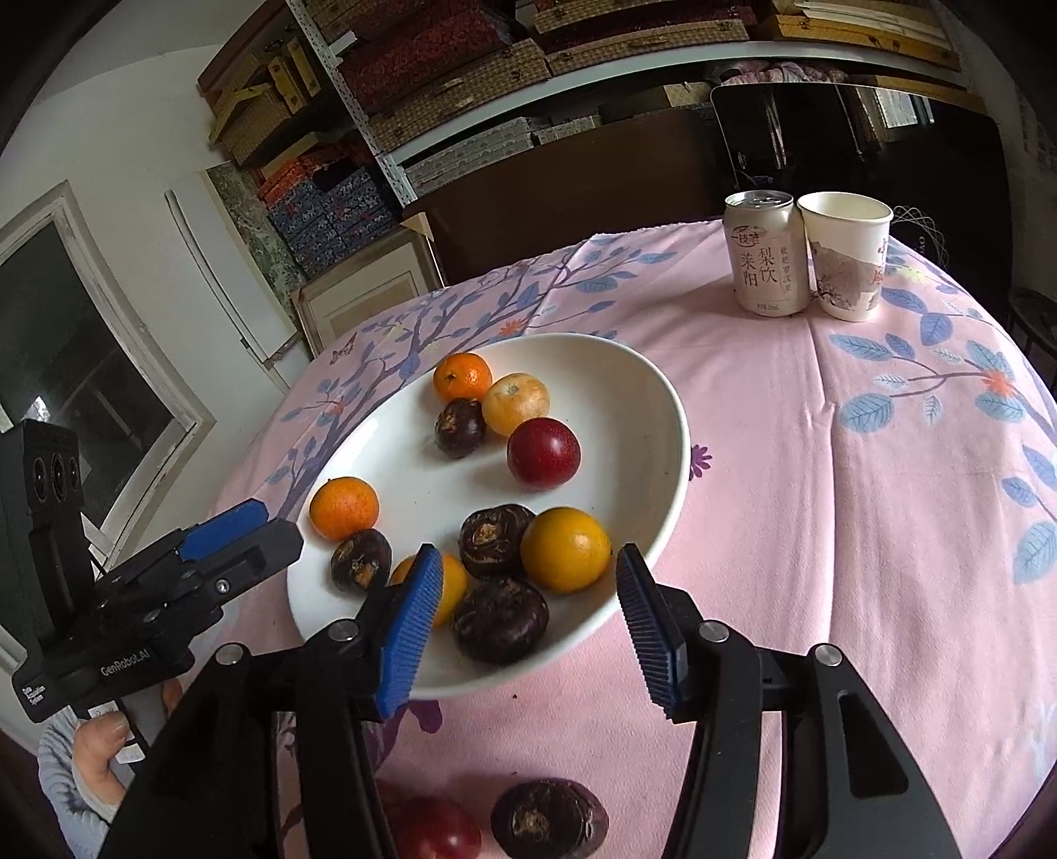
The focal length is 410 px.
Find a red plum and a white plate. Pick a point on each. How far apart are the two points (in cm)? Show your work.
Red plum: at (544, 453), depth ≈ 20.6 cm
White plate: at (661, 423), depth ≈ 20.1 cm
Offset across the image ≈ 6.2 cm
Depth offset = 20.6 - 20.1 = 0.5 cm
Straight-line distance = √(offset across the image² + depth offset²) = √(6.2² + 0.5²) = 6.2 cm
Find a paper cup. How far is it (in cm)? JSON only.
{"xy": [849, 255], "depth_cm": 18.3}
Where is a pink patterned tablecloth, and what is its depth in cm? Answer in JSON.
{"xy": [859, 529], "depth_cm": 13.6}
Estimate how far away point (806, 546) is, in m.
0.15
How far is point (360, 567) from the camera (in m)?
0.20
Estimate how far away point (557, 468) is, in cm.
20.7
